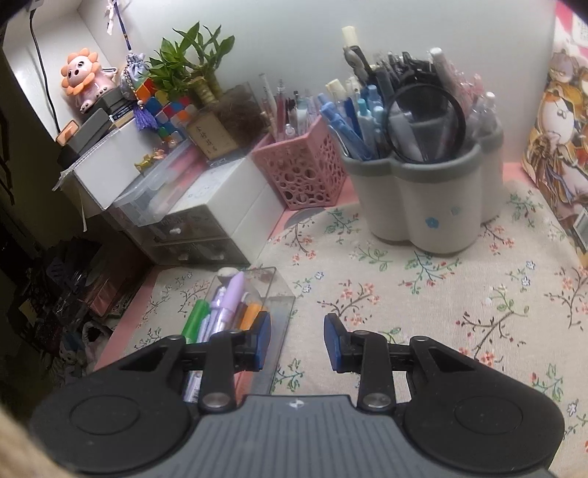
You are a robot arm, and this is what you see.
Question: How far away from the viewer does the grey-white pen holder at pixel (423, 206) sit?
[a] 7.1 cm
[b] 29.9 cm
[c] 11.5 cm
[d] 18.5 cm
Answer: [d]

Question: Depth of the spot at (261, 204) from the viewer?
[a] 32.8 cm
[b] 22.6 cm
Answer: [a]

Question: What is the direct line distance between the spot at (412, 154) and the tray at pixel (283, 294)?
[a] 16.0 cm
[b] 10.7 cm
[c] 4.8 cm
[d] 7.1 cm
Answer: [a]

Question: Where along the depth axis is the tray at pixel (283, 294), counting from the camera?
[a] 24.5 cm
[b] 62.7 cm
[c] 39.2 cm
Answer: [a]

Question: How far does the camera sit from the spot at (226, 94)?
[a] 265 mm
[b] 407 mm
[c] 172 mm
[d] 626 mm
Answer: [a]

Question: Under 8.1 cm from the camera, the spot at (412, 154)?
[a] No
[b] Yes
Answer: [a]

